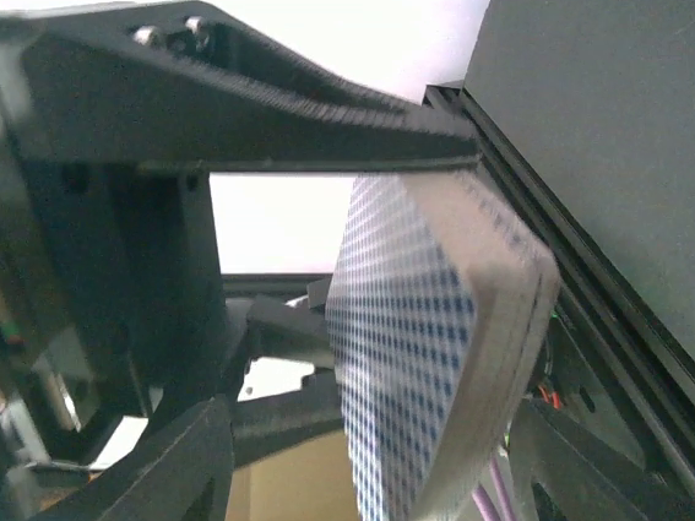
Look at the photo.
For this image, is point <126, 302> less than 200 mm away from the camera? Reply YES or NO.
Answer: YES
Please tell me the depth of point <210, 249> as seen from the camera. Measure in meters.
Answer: 0.146 m
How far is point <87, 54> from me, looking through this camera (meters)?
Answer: 0.071 m
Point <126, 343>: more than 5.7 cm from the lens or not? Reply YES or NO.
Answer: YES
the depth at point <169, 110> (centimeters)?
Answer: 7.6 cm
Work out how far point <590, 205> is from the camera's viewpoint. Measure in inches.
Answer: 11.0 in
